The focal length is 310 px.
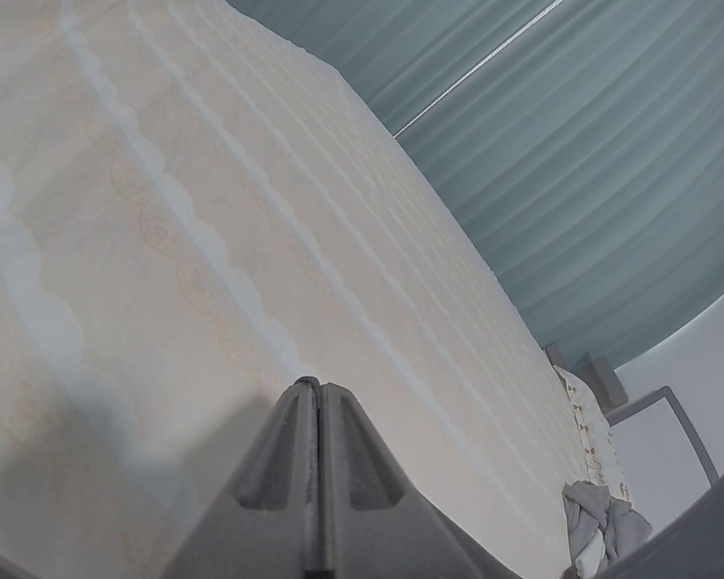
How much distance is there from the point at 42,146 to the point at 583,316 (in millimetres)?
1803

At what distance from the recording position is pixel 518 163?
3.745 ft

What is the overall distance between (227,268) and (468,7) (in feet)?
4.698

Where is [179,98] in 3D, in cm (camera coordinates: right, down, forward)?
(-11.9, -12.5, 15.4)

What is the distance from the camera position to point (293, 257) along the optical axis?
178 millimetres

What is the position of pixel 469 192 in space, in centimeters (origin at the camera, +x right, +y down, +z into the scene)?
(46.5, -39.9, 124.1)

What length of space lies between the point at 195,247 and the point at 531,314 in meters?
1.591

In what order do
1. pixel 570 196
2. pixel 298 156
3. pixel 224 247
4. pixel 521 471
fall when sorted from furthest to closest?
pixel 570 196 → pixel 521 471 → pixel 298 156 → pixel 224 247

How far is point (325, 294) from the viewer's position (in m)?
0.187

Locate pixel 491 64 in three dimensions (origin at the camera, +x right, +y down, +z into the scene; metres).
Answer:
(0.555, -0.865, 0.984)

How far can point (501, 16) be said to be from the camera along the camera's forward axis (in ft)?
2.889

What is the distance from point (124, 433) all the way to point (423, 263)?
0.362 meters

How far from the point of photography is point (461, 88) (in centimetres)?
105.7

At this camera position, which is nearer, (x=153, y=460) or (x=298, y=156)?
(x=153, y=460)

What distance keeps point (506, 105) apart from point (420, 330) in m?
1.211

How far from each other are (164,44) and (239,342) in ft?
0.802

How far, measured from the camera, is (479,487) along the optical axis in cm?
22.4

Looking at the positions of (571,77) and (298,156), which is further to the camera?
(571,77)

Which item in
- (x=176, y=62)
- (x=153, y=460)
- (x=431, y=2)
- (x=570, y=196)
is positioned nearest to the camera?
(x=153, y=460)

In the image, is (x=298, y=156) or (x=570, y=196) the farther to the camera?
(x=570, y=196)

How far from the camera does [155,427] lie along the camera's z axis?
7.9 centimetres

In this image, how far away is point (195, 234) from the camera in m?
0.124

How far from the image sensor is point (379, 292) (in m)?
0.247
